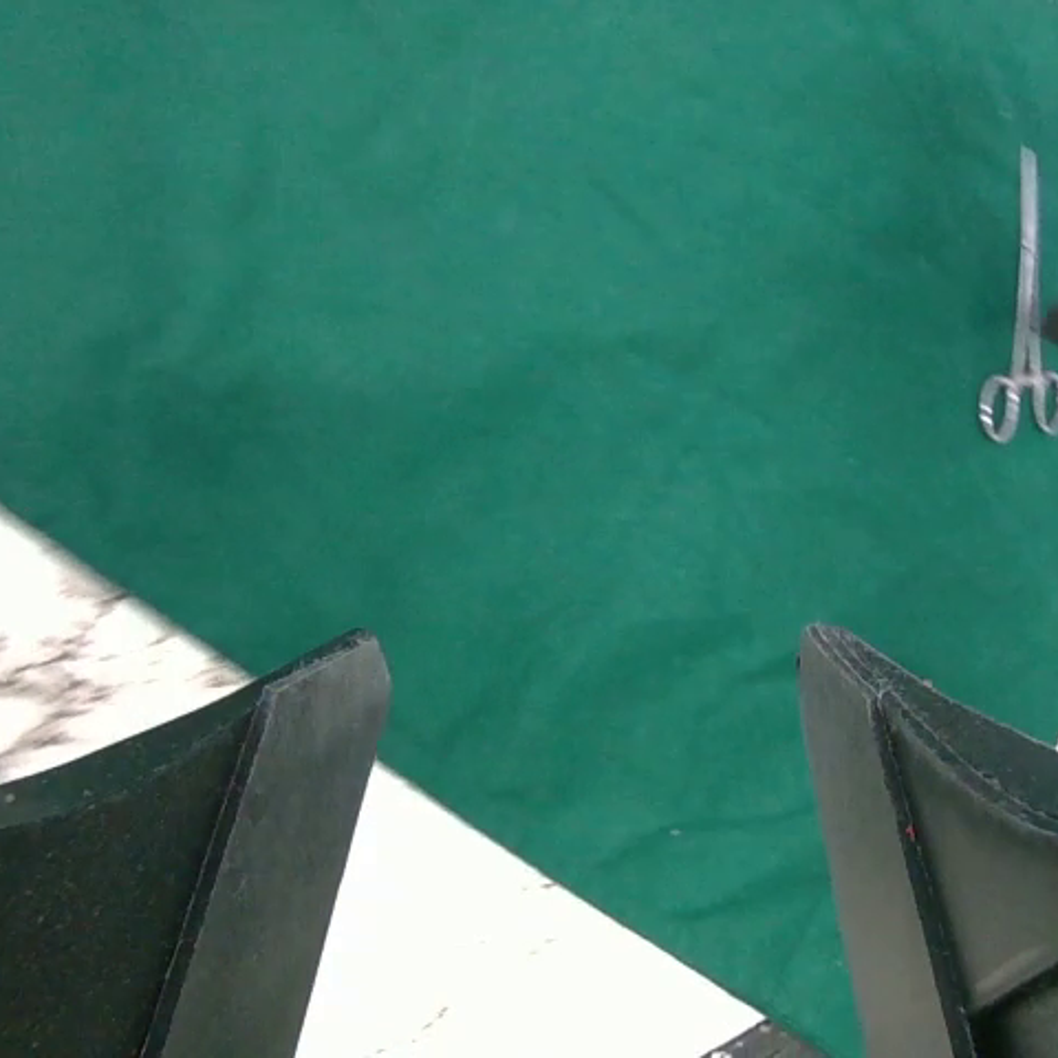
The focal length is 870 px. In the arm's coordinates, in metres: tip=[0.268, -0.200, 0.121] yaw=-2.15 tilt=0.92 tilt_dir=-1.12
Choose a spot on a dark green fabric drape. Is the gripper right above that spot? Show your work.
Dark green fabric drape: pixel (547, 342)
Spot straight below the gripper: (385, 571)
Gap right in the image ≈ 0.050 m
Gap up in the image ≈ 0.063 m
Image right, in the arm's axes = (cos(yaw), sin(yaw)) = (cos(-2.15), sin(-2.15)) = (-0.547, -0.837)
Image up, in the arm's axes = (-sin(yaw), cos(yaw)) = (0.837, -0.547)
Move = gap right × image right + gap up × image up = 0.050 × (-0.547, -0.837) + 0.063 × (0.837, -0.547) = (0.025, -0.076) m
Target = tip + move = (0.268, -0.200) + (0.025, -0.076) = (0.293, -0.276) m
Distance to move = √(0.025² + (-0.076)²) = 0.080 m
Lined up (within 0.02 m)? 0.080 ≥ 0.02, so no
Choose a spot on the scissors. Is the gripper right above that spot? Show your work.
Scissors: pixel (1048, 386)
Spot straight below the gripper: (385, 571)
Gap right in the image ≈ 0.321 m
Gap up in the image ≈ 0.058 m
Image right, in the arm's axes = (cos(yaw), sin(yaw)) = (cos(-2.15), sin(-2.15)) = (-0.547, -0.837)
Image up, in the arm's axes = (-sin(yaw), cos(yaw)) = (0.837, -0.547)
Move = gap right × image right + gap up × image up = 0.321 × (-0.547, -0.837) + 0.058 × (0.837, -0.547) = (-0.127, -0.300) m
Target = tip + move = (0.268, -0.200) + (-0.127, -0.300) = (0.141, -0.500) m
Distance to move = √((-0.127)² + (-0.300)²) = 0.326 m
Lined up (within 0.02 m)? 0.326 ≥ 0.02, so no
